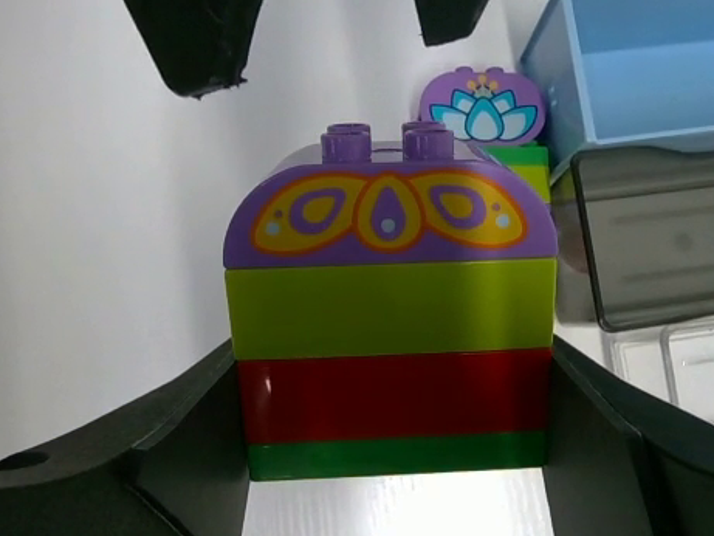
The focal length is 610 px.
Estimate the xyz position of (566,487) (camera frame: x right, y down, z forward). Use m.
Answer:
(0.040, 0.042, 0.114)

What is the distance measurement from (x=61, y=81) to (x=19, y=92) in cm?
2.2

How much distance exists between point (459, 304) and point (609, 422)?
1.43 inches

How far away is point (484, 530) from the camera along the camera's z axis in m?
0.30

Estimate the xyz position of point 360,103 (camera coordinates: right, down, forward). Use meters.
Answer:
(0.002, -0.089, 0.328)

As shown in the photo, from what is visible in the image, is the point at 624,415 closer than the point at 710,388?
Yes

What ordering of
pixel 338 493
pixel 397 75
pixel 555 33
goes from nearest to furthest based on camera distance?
pixel 555 33, pixel 338 493, pixel 397 75

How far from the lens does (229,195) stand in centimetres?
32.3

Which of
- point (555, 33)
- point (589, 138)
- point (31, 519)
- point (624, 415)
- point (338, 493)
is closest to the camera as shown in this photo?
point (31, 519)

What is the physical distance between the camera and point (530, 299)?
4.56 inches

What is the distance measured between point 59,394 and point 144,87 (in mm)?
162

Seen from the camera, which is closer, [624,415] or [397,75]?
[624,415]

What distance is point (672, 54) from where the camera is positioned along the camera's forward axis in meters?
0.33

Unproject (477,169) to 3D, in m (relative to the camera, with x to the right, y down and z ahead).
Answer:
(0.022, -0.018, 0.108)

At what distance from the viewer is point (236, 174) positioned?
12.76 inches

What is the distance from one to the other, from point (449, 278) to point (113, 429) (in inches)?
2.42

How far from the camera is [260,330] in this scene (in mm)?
118

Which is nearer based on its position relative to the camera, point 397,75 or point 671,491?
point 671,491

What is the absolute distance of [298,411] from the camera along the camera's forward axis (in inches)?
4.86

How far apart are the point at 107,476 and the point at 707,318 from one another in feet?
1.06

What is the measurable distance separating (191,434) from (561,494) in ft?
0.23

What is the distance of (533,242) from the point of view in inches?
4.41

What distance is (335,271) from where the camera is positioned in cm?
11.4
